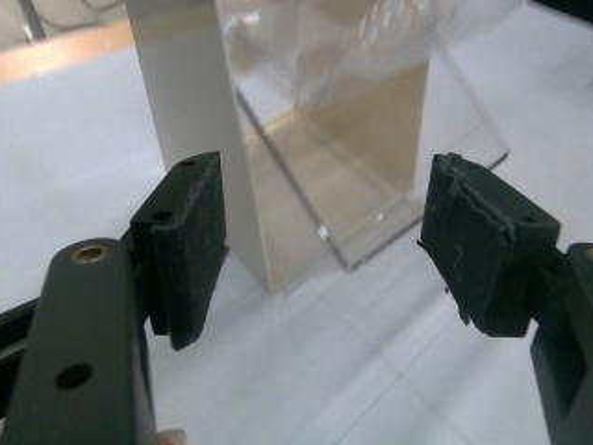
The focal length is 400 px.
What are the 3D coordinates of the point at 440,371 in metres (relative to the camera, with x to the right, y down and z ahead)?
(0.079, 0.082, 0.219)

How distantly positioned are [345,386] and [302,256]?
0.08m

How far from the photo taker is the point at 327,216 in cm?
28.3

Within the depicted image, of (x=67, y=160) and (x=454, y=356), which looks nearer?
(x=454, y=356)

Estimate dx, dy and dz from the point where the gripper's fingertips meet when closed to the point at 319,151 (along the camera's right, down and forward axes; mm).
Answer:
(14, -53, 219)

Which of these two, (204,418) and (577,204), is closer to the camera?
(204,418)

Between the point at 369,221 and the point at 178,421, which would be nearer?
the point at 178,421

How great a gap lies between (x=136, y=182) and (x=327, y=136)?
15.7cm

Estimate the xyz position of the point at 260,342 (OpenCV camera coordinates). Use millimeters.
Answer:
(-20, 66, 221)

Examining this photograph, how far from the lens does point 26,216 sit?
0.26 meters

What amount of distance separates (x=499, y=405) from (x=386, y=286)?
0.09 meters

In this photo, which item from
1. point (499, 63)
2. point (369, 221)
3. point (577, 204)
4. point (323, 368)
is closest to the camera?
point (323, 368)

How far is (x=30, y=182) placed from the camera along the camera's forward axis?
28.3 cm

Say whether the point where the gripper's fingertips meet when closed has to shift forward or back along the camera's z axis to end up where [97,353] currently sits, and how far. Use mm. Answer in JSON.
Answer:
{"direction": "back", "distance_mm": 53}

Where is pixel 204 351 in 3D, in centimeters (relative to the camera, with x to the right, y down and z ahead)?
(-4.9, 6.9, 21.5)

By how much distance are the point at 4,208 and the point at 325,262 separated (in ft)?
0.71

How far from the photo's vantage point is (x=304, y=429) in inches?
7.65

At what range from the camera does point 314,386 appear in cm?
20.8

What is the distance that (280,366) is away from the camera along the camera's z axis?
0.21m

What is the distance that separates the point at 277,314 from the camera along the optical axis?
9.20 inches

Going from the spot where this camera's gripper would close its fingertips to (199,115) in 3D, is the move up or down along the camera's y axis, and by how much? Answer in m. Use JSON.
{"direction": "up", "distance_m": 0.049}

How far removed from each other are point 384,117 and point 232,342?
0.596ft

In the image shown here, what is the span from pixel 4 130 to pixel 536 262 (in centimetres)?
37.4

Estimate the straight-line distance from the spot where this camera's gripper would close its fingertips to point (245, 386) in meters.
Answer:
0.14

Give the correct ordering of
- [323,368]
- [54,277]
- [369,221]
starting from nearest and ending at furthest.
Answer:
[54,277], [323,368], [369,221]

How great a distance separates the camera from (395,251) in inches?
10.67

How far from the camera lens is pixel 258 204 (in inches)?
7.87
